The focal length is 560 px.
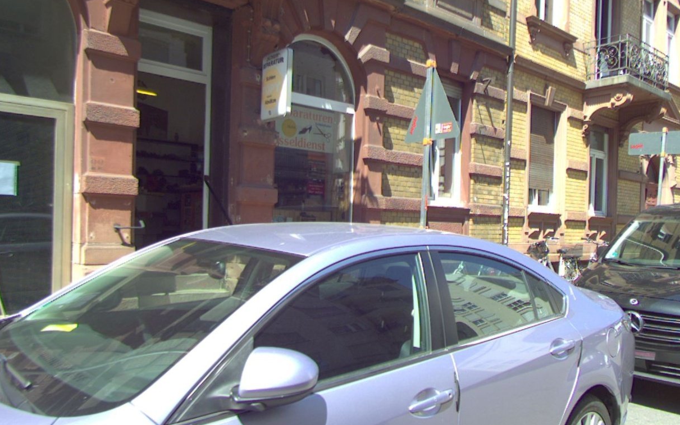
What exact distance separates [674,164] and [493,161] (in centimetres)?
858

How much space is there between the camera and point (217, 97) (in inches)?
258

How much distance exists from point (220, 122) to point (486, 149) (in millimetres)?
5396

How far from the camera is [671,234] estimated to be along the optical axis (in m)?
6.53

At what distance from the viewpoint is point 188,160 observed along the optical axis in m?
7.03

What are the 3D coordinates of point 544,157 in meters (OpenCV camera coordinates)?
(4.25, -1.11, 11.63)

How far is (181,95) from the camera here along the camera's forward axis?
7081mm

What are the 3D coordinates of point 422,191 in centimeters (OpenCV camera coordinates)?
(140, -35, 946)

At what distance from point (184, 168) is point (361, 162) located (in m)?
2.44

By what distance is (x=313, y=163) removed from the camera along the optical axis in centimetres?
881

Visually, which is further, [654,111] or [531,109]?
[654,111]

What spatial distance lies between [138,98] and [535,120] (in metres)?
8.15

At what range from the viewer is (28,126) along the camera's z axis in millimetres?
5565

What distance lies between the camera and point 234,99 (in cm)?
665

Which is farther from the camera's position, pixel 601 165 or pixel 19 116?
pixel 601 165

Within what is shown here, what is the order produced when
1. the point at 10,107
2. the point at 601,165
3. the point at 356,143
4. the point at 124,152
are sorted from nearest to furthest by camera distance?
1. the point at 10,107
2. the point at 356,143
3. the point at 124,152
4. the point at 601,165

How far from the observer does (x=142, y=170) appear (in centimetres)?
1135

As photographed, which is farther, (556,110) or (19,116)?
(556,110)

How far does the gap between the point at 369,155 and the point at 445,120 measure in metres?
2.36

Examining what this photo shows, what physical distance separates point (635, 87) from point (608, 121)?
1.06 m

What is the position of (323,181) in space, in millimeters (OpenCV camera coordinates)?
(-241, -428, 8153)

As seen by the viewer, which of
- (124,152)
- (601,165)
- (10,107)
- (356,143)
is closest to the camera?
(10,107)

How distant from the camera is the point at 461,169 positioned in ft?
31.6
